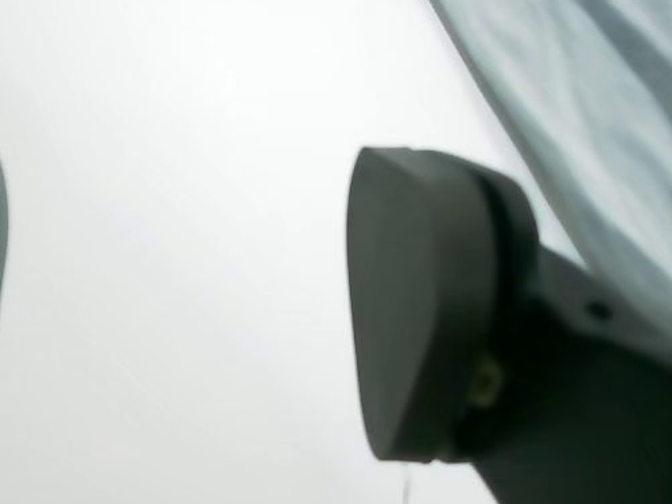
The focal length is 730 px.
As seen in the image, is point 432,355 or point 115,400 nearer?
point 432,355

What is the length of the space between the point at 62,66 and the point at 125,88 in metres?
0.024

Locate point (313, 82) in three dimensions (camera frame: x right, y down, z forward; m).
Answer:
(-0.009, -0.059, 0.257)

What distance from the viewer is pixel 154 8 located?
0.253 m

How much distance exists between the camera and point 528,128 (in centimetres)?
26.2

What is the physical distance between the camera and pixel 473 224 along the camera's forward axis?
0.084m

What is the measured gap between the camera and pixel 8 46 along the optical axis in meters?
0.243

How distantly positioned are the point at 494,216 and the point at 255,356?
0.170 meters

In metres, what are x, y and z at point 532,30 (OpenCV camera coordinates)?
(0.065, -0.076, 0.266)

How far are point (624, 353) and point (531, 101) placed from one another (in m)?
0.201

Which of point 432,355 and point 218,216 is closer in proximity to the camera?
point 432,355

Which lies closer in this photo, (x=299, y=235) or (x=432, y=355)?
(x=432, y=355)

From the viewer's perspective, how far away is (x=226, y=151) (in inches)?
9.87

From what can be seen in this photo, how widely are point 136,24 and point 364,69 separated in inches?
3.22

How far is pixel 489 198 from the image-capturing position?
3.44 inches

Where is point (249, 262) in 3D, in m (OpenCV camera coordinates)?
(-0.030, 0.003, 0.248)

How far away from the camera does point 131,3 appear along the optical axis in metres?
0.252

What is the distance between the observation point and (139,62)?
0.818 feet

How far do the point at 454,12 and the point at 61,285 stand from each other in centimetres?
16.6

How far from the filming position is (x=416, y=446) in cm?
9.4

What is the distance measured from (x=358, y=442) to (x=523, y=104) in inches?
4.96
